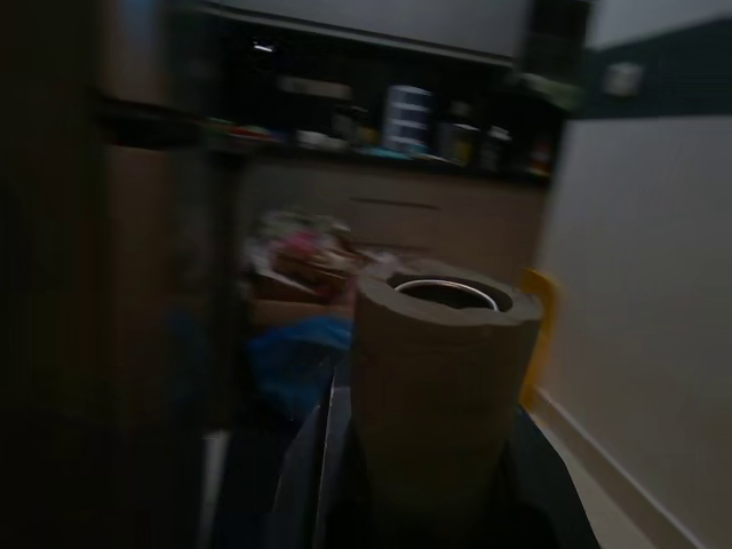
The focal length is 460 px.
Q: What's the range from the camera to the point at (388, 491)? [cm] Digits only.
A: 7.0
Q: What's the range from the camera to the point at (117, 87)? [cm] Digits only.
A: 42.8
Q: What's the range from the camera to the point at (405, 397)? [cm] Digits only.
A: 6.4
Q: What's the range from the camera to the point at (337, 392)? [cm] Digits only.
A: 8.0
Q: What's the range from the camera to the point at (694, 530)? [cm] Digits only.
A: 101.7
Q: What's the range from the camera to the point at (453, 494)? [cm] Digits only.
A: 6.9
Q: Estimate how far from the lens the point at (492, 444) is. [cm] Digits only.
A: 6.7
